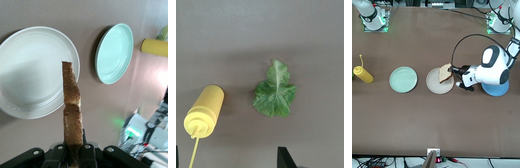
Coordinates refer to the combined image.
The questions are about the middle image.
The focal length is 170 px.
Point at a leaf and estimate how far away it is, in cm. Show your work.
Position in the image: (274, 93)
Edges: (264, 114), (288, 73)
Span in pixels = sqrt((288 - 264)^2 + (114 - 73)^2) = 48 px
Actual span: about 14.0 cm
Distance = focal length * actual span / span in pixels = 170 * 14.0 / 48 = 49.6 cm
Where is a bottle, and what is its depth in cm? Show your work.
Position in the image: (204, 110)
Edges: (184, 122), (209, 135)
Span in pixels = sqrt((209 - 184)^2 + (135 - 122)^2) = 28 px
Actual span: about 5.7 cm
Distance = focal length * actual span / span in pixels = 170 * 5.7 / 28 = 34.6 cm
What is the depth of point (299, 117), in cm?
51.0
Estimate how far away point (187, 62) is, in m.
0.460
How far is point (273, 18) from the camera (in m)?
0.417
